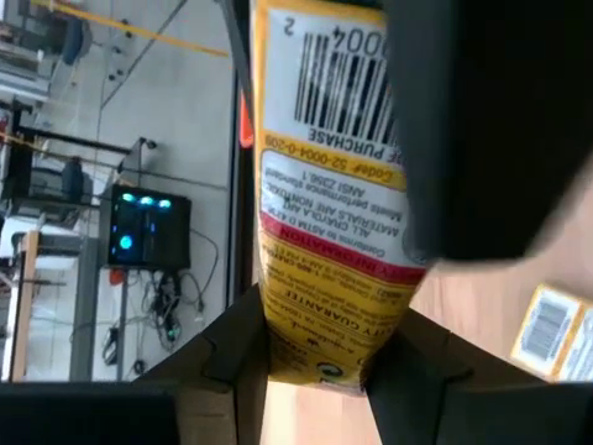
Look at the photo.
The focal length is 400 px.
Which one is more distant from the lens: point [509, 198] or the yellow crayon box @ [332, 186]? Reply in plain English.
Comparing how far point [509, 198] and the yellow crayon box @ [332, 186] are from the camera, the farther is the yellow crayon box @ [332, 186].
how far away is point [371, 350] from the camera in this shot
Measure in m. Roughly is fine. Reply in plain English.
The distance from the camera to point [371, 350] is 0.08 metres.
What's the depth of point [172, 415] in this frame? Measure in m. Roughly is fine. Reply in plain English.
The camera is separated from point [172, 415] by 0.04 metres.
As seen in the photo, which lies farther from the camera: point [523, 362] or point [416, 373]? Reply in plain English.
Between point [523, 362] and point [416, 373], the object deeper in the scene is point [523, 362].
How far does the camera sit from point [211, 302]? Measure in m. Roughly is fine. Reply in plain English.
Seen from the camera, point [211, 302] lies at a depth of 2.09 metres.
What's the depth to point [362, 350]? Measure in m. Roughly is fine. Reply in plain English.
The photo places point [362, 350] at a depth of 0.08 metres.
